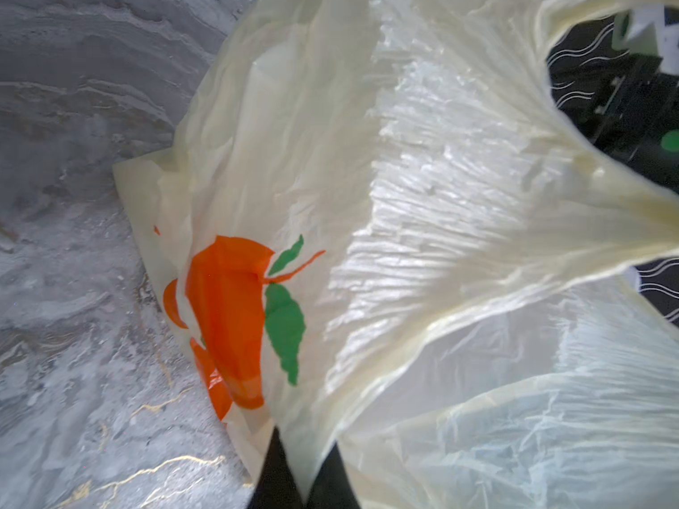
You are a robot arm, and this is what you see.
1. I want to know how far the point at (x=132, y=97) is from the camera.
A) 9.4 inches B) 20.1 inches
A
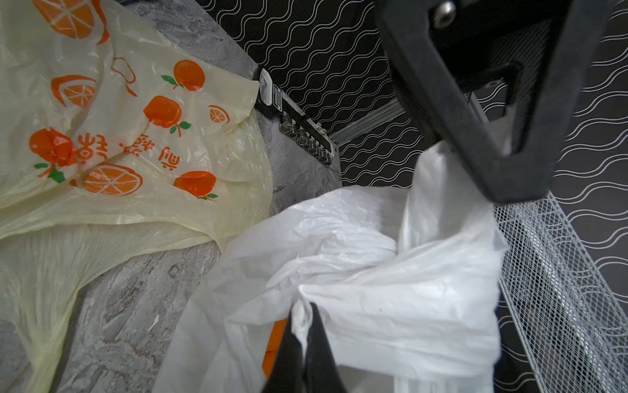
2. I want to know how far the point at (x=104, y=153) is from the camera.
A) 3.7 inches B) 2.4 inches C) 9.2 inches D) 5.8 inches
C
